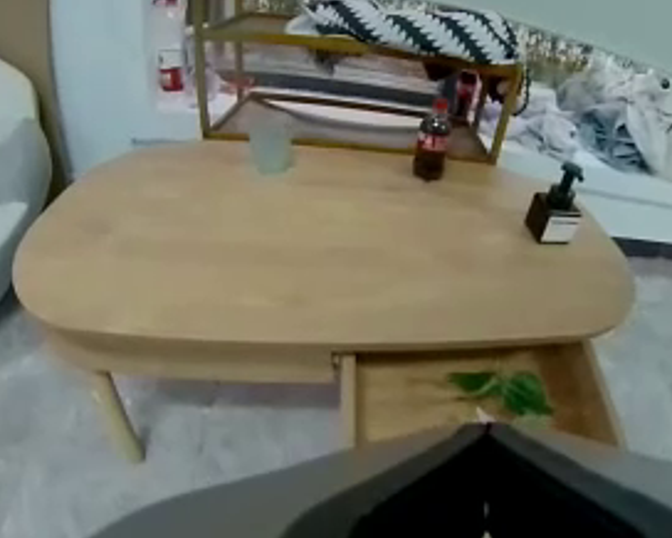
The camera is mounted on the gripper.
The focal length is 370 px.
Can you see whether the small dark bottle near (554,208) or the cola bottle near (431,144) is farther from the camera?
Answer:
The cola bottle lies farther out.
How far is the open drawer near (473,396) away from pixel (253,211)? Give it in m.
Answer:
Around 0.429 metres.
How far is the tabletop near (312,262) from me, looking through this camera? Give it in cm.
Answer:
Its depth is about 52.1 centimetres.
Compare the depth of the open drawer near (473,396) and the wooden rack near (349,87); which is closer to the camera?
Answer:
It's the open drawer.
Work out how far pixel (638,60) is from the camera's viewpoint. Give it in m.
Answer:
Its depth is about 0.889 metres.
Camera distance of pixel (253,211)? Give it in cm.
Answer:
Somewhere near 61.3 centimetres.
